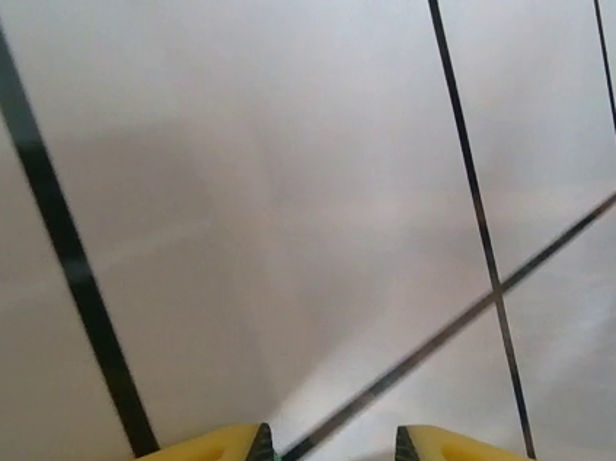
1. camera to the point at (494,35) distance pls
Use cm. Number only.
15.5
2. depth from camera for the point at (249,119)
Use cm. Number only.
10.1
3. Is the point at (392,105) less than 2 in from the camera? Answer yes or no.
No
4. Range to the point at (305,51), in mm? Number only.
110
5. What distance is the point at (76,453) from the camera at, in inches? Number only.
3.2
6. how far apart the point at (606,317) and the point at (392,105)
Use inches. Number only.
5.0
